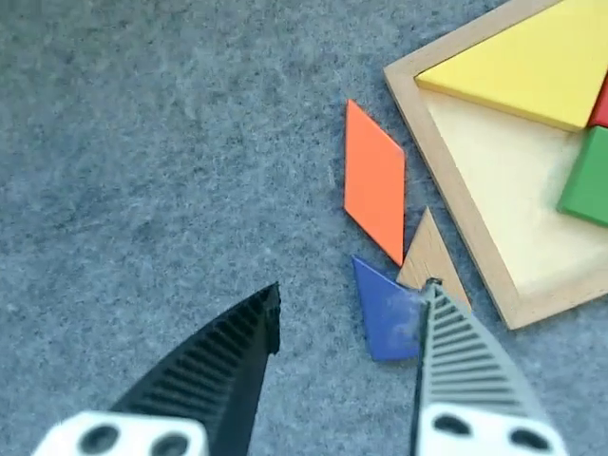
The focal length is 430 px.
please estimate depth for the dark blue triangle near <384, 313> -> ~0.177 m
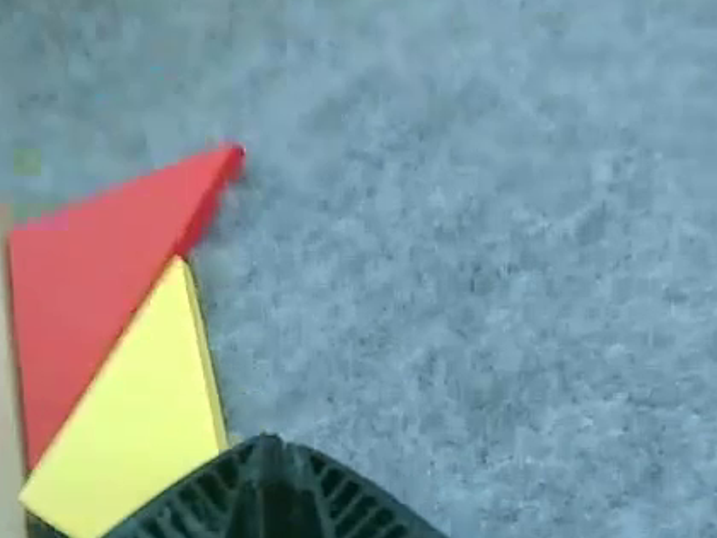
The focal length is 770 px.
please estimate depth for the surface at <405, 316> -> ~0.175 m
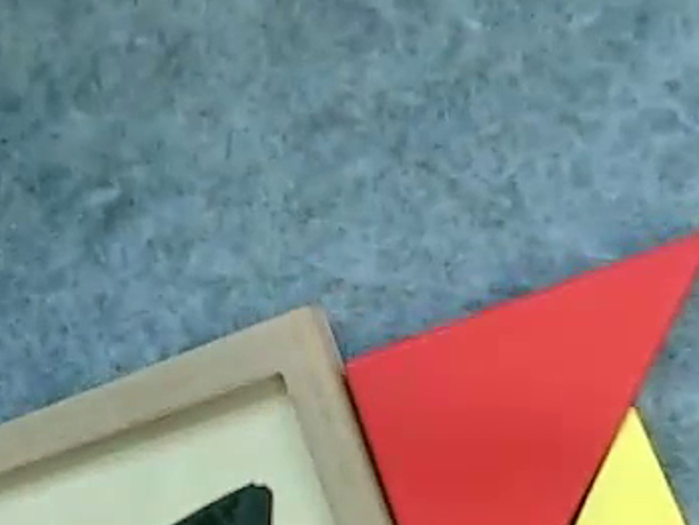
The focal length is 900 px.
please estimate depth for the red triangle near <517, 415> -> ~0.159 m
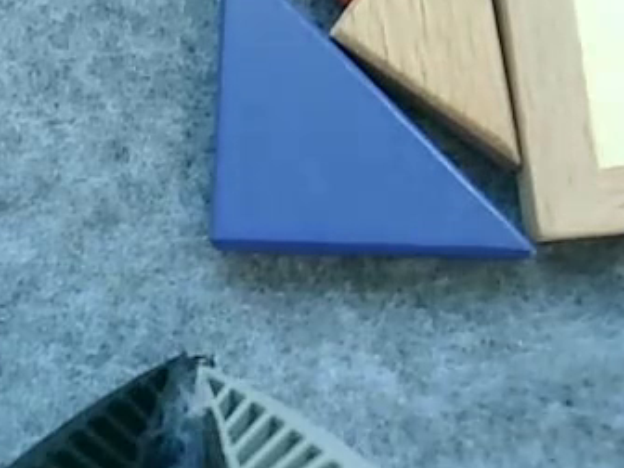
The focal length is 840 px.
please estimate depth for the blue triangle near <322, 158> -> ~0.121 m
